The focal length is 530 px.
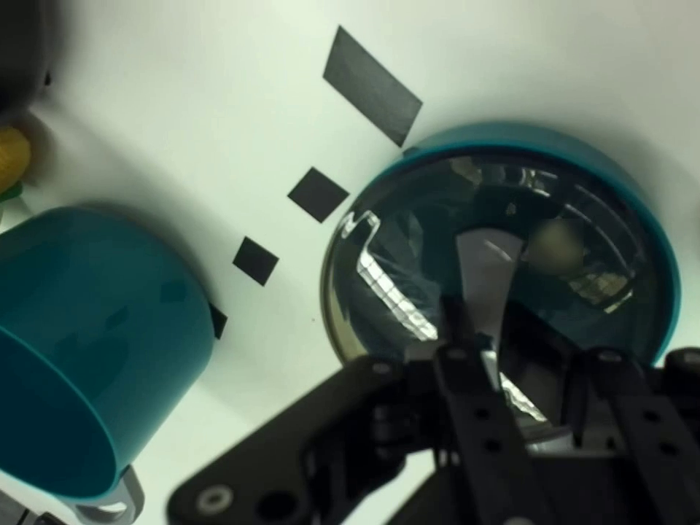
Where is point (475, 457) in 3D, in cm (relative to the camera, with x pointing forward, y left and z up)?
(8.5, -2.0, -3.1)

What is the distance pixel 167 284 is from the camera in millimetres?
246

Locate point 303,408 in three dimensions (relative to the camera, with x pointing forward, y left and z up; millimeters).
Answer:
(107, 9, -29)

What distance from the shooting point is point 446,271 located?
0.168 m

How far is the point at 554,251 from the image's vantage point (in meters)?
0.156

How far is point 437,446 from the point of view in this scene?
12.2 centimetres

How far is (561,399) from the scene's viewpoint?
116 millimetres

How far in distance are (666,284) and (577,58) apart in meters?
0.071

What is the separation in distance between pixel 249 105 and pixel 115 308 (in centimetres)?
9.8

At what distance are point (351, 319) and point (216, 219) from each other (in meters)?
0.087

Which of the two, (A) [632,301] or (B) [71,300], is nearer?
(A) [632,301]

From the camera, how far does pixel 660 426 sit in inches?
3.56

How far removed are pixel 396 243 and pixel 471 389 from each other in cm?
7.2

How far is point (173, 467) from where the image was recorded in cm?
38.3

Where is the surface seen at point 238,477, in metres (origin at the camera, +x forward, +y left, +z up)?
(0.090, 0.018, -0.036)

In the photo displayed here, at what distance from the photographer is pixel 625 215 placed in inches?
5.76

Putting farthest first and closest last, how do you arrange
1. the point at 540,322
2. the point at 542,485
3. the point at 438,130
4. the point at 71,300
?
1. the point at 71,300
2. the point at 438,130
3. the point at 540,322
4. the point at 542,485

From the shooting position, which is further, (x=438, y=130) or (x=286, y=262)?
(x=286, y=262)

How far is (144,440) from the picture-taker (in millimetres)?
234

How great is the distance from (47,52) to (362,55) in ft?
0.399

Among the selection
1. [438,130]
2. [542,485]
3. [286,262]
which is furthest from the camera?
[286,262]

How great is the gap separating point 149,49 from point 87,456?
0.624 ft

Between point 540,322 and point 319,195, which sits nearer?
point 540,322
